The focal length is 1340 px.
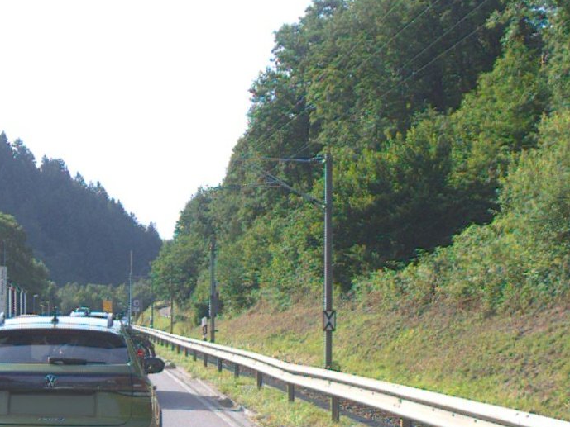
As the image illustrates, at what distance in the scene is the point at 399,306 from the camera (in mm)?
62303

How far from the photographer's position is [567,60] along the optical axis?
64326 millimetres

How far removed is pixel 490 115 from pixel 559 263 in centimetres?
3695

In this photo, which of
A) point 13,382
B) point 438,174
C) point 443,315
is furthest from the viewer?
point 438,174

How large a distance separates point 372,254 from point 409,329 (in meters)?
18.9

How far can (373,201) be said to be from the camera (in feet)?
242

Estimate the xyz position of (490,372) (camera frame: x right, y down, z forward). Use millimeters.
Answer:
(5728, 4284, 38335)

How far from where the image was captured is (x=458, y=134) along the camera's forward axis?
7810 cm

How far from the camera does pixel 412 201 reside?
73.6m

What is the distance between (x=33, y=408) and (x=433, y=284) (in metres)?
49.9

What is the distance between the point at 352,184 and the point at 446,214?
17.6 ft

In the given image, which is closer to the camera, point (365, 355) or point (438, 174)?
point (365, 355)

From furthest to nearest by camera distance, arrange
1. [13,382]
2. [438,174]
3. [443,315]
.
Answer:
[438,174]
[443,315]
[13,382]

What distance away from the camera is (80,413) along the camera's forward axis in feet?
30.8

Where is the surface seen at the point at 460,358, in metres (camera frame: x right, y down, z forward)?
(5.38, 4.31, 42.05)

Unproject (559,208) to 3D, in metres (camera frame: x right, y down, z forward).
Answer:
(8.29, -0.10, 42.08)

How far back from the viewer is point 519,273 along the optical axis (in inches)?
1842

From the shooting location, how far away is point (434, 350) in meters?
46.8

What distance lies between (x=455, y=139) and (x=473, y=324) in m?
31.4

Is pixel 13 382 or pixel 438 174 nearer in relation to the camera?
pixel 13 382

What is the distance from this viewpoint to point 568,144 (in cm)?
4423

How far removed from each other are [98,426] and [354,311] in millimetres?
61312
